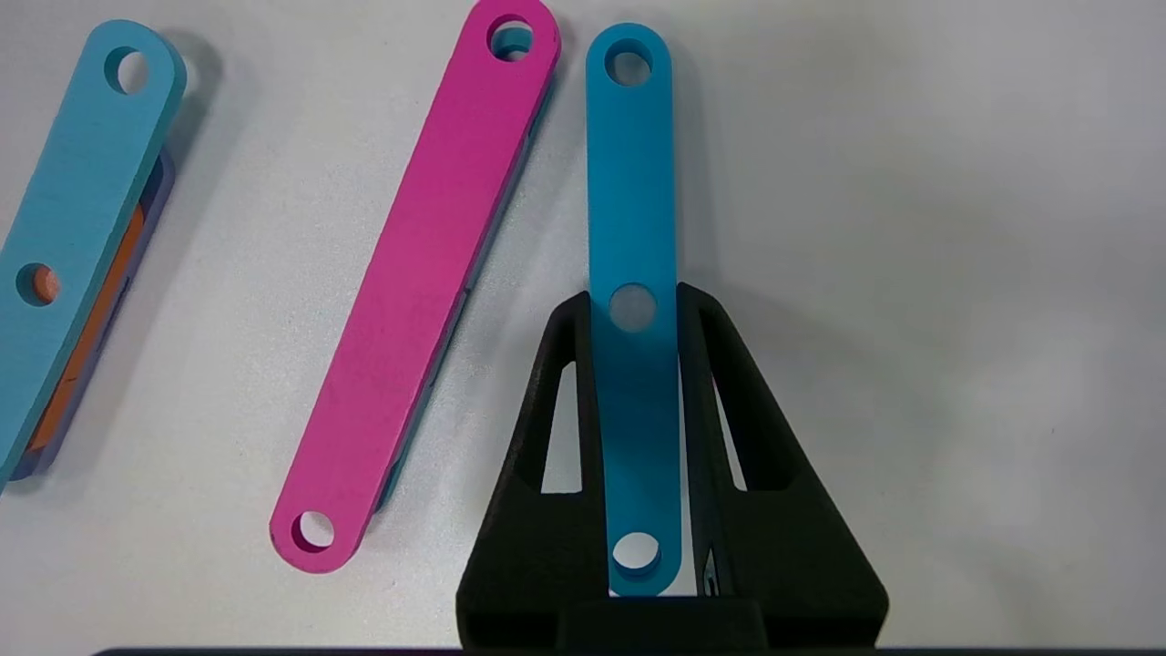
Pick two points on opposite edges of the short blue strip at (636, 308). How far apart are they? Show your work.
True span: about 1.7 cm
Edges: (592, 310), (676, 307)
Apparent span = sqrt((676 - 592)^2 + (310 - 307)^2) = 84 px
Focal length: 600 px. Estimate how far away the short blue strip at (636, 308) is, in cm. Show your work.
Distance from the camera = focal length * true span / apparent span = 600 * 1.7 / 84 = 12.1 cm
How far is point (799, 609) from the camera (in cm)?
6.9
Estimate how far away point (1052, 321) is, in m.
0.131
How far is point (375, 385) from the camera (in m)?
0.124
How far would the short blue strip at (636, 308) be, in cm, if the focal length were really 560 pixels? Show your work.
Distance from the camera = focal length * true span / apparent span = 560 * 1.7 / 84 = 11.3 cm
